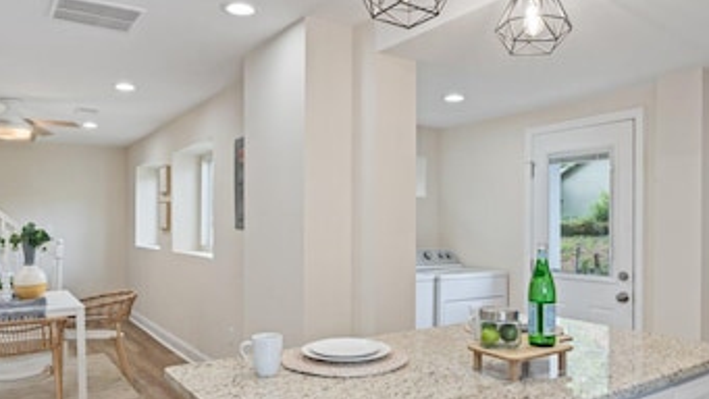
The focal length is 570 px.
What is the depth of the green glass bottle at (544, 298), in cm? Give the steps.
Edge pixels: (541, 248), (541, 347)
Physical size ≈ 29.2 cm
Apparent size = 347 - 248 = 99 px
Depth = focal length · physical size / apparent size = 570 · 29.2 / 99 = 168.1 cm
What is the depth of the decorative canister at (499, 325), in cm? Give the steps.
Edge pixels: (476, 327), (522, 327)
Physical size ≈ 13.6 cm
Apparent size = 522 - 476 = 46 px
Depth = focal length · physical size / apparent size = 570 · 13.6 / 46 = 168.5 cm
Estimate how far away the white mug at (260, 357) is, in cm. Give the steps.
Edge pixels: (260, 332), (260, 377)
Physical size ≈ 12.4 cm
Apparent size = 377 - 332 = 45 px
Depth = focal length · physical size / apparent size = 570 · 12.4 / 45 = 157.1 cm
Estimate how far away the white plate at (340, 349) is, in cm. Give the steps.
Edge pixels: (300, 350), (391, 350)
Physical size ≈ 28.0 cm
Apparent size = 391 - 300 = 91 px
Depth = focal length · physical size / apparent size = 570 · 28.0 / 91 = 175.4 cm
